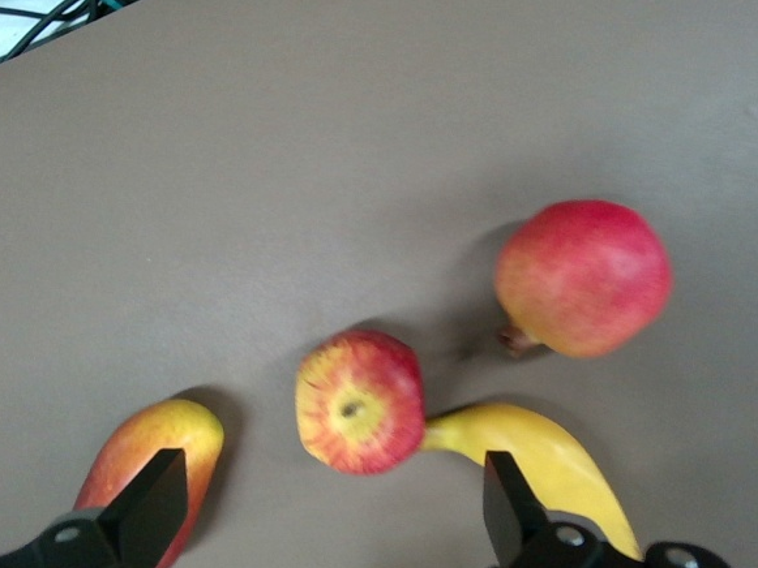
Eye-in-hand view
Q: Across the image, toward the apple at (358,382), which way does the banana need to go? Left or right?
(1) left
(2) right
A: 1
Q: Within the camera frame, is the banana situated up or down from the apple?
(1) down
(2) up
A: 1
Q: Is the apple narrow enough to grasp if the fingers open to 7.9 cm?
(1) No
(2) Yes
A: 2
